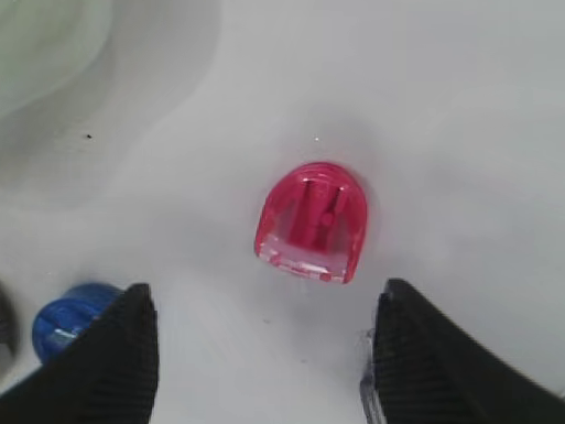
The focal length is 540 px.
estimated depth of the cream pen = can't see any cream pen
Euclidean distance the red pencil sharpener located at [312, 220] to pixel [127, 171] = 3.1 in
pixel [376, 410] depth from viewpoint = 8.1 in
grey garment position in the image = no grey garment visible
